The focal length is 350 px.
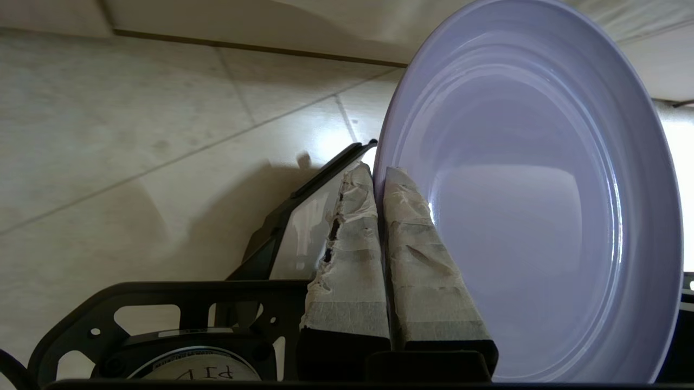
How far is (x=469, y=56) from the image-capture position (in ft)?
0.525

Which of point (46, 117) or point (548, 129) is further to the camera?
point (46, 117)

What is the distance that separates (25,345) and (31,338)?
1.2cm

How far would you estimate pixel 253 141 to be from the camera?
0.651 m

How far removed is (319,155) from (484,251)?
56.2 cm

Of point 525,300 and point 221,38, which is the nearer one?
point 525,300

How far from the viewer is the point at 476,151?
6.67 inches

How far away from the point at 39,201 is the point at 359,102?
568 millimetres

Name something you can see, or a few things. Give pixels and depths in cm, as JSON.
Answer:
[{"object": "tiled floor", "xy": [135, 124], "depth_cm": 57.0}]

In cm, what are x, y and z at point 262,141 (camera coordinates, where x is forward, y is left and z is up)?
(65.8, 15.8, 11.0)

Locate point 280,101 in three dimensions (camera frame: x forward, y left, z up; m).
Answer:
(0.666, 0.126, 0.186)

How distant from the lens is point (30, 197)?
1.702 feet

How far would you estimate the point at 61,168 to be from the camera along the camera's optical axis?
532 mm

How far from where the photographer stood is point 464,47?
6.14 inches

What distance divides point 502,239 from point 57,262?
0.641m

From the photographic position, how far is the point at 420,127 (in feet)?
0.503

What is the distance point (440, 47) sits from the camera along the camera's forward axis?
0.470 feet

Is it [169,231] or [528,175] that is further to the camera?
[169,231]
